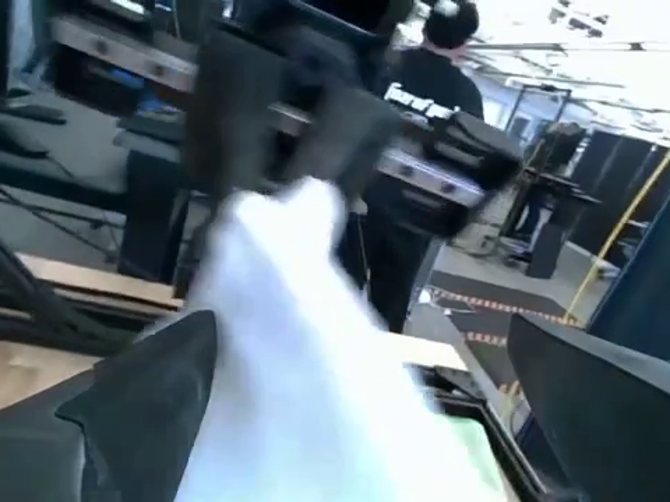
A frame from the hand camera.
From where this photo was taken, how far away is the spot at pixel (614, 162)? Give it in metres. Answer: ~4.660m.
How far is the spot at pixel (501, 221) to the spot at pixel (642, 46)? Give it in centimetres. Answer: ~219.6cm.
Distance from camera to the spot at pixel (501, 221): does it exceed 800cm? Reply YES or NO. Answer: NO.
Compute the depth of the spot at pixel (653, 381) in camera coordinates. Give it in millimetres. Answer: ~71mm.
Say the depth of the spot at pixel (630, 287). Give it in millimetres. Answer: ~1632mm.
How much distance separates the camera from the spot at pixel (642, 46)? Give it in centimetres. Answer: ~458.7cm.
